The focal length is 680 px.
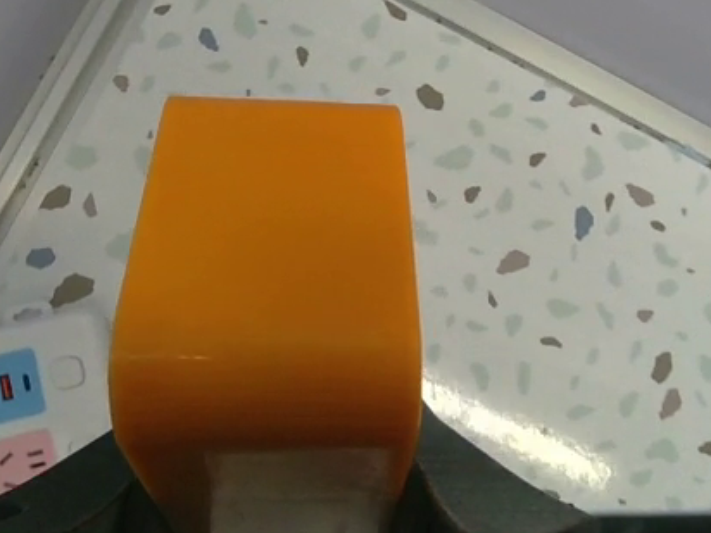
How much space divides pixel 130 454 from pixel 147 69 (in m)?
0.359

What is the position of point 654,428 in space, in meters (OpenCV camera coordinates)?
(0.185, 0.100, 0.420)

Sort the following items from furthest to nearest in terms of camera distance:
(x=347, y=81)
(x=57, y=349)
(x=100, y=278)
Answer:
1. (x=347, y=81)
2. (x=100, y=278)
3. (x=57, y=349)

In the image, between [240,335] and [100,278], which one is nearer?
[240,335]

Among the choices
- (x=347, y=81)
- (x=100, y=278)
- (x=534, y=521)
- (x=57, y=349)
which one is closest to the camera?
(x=534, y=521)

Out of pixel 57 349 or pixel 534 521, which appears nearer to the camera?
pixel 534 521

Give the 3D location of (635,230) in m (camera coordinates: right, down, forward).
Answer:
(0.177, -0.023, 0.430)

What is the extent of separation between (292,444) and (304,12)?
14.90 inches

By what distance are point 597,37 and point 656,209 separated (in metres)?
0.115

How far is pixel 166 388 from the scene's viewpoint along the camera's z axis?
0.069 metres

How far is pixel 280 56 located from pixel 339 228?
34.9 centimetres

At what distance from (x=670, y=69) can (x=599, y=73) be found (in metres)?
0.043

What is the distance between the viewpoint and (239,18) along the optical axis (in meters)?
0.401

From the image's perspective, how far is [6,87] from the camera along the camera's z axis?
0.370 meters

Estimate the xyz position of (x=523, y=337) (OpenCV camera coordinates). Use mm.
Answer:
(102, 43, 412)

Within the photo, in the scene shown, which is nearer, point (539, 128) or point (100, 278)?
point (100, 278)

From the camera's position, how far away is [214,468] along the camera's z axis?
0.251 feet

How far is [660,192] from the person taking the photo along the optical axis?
0.435m

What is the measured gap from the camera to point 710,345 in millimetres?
431

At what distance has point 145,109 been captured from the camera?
38.8cm

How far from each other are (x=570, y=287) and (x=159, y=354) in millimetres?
383

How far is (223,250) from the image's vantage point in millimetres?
77

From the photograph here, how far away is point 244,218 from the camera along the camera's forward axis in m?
0.080
